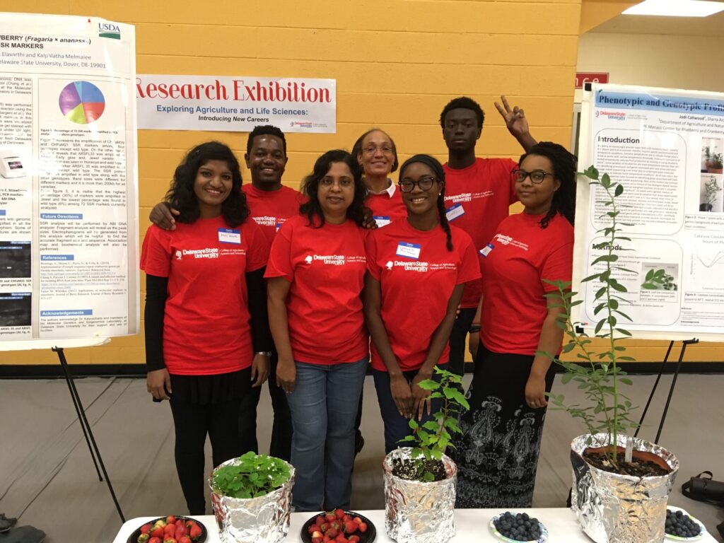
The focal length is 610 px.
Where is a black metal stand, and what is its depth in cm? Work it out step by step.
Position in the image: (86, 428)
Opposite edges: (56, 347), (121, 520)
Apparent span = sqrt((121 - 56)^2 + (520 - 347)^2) = 185 px
True span ≈ 69.3 cm
Distance from the camera = focal length * true span / apparent span = 610 * 69.3 / 185 = 228.5 cm
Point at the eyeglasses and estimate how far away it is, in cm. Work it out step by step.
Position in the image: (532, 174)
Opposite edges: (510, 174), (554, 176)
Apparent span = sqrt((554 - 510)^2 + (176 - 174)^2) = 44 px
True span ≈ 14.8 cm
Distance from the camera = focal length * true span / apparent span = 610 * 14.8 / 44 = 205.2 cm
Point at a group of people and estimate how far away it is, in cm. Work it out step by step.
Position in the image: (361, 303)
Opposite edges: (148, 339), (571, 264)
Apparent span = sqrt((571 - 148)^2 + (339 - 264)^2) = 430 px
True span ≈ 148.3 cm
Distance from the camera = focal length * true span / apparent span = 610 * 148.3 / 430 = 210.4 cm
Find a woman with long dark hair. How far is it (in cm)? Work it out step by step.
Position in the image: (207, 314)
Opposite edges: (204, 512), (207, 144)
Apparent span = sqrt((207 - 204)^2 + (512 - 144)^2) = 368 px
True span ≈ 125.6 cm
Distance from the camera = focal length * true span / apparent span = 610 * 125.6 / 368 = 208.2 cm
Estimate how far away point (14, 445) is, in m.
2.997
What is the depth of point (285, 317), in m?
2.077
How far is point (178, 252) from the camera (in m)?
2.006
